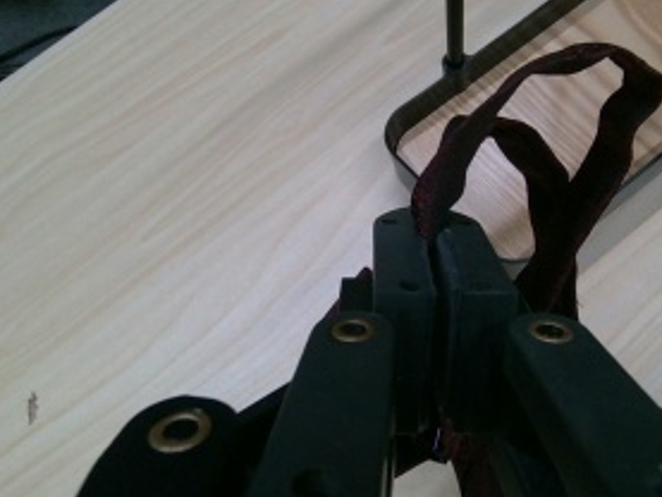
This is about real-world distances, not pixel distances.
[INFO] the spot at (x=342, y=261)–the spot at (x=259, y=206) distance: 5.9 cm
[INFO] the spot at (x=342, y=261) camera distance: 26.3 cm
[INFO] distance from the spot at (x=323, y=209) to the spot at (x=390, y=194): 3.6 cm
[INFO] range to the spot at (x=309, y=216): 27.8 cm
